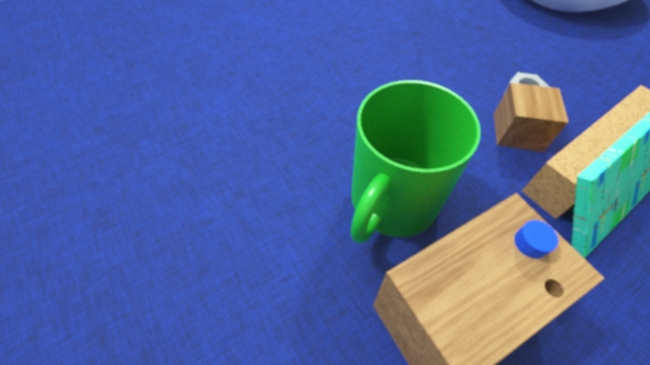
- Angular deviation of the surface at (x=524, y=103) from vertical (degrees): 90 deg
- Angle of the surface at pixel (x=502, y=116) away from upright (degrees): 0 deg
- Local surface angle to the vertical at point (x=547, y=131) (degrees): 0 deg
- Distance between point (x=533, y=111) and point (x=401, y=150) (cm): 11.3 centimeters
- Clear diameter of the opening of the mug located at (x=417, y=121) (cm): 7.2 centimeters
